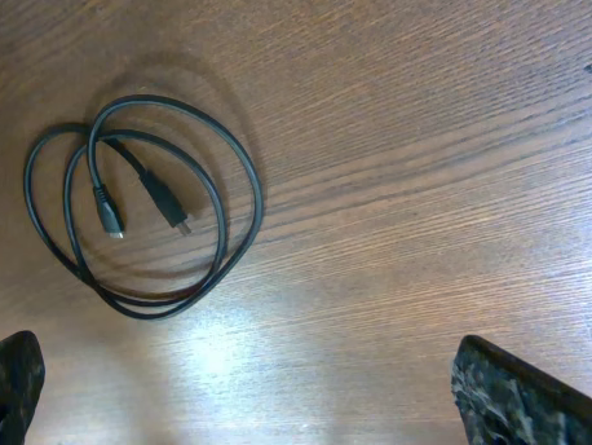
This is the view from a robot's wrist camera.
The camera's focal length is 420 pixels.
Prompt: Within 3.1 centimeters, is the end effector aimed at the black plug @ column 163, row 197? Reply YES or NO.
Response: NO.

